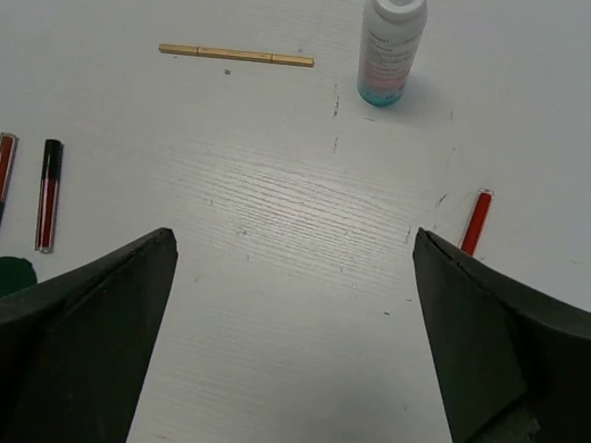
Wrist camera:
> A crop window starts centred on the image; to bring it closer to the bottle seen at column 391, row 39, should it slide left or right?
right
> Would turning the camera to the right make the bottle seen at column 391, row 39 drift toward the edge of the frame?
no
